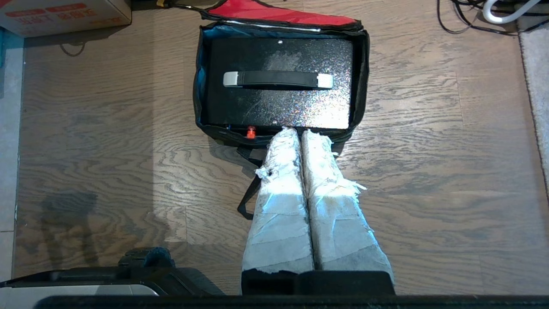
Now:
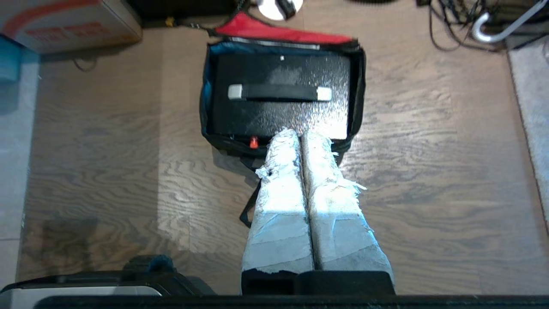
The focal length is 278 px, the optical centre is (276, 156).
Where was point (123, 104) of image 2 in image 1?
[114, 91]
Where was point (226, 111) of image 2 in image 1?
[221, 99]
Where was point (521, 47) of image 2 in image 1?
[533, 29]
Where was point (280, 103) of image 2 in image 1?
[279, 91]
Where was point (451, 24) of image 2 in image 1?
[460, 4]
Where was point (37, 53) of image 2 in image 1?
[21, 37]
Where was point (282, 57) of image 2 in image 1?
[280, 41]
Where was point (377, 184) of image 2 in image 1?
[379, 174]
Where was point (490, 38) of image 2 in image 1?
[502, 19]
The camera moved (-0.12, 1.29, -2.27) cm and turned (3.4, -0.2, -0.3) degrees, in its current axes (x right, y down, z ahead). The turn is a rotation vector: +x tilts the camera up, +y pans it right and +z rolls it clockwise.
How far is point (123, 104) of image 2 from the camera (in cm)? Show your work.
Match in image 1: (114, 91)
Lens distortion: small
Without the rotation = (114, 91) rotated by (-3.4, 0.2, 0.3) degrees = (118, 107)
Disparity in x = 118 - 123 = -5 px, too small to triangulate
Depth by eye ≈ 71.7 cm
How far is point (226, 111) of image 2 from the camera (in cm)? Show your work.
Match in image 1: (221, 99)
Lens distortion: small
Without the rotation = (221, 99) rotated by (-3.4, 0.2, 0.3) degrees = (223, 116)
Disparity in y = 116 - 111 = 5 px, too small to triangulate
Depth by eye ≈ 52.8 cm
